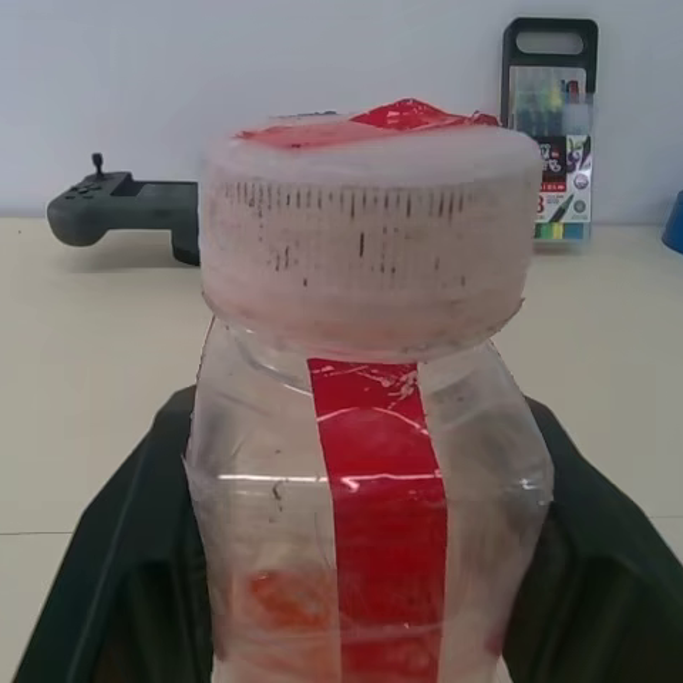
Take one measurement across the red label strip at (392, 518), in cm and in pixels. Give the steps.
Real size ≈ 1.1 cm
Edge pixels: (335, 524), (446, 513)
Size in pixels = √((446 - 335)² + (524 - 513)²) = 112 px
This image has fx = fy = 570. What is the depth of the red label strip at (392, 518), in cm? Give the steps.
Depth = focal length × real size / size in pixels = 570 × 1.1 / 112 = 5.6 cm
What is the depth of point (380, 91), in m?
0.493
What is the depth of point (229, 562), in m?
0.063
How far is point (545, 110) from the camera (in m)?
0.467
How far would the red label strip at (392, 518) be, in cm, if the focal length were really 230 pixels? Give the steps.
Depth = focal length × real size / size in pixels = 230 × 1.1 / 112 = 2.3 cm
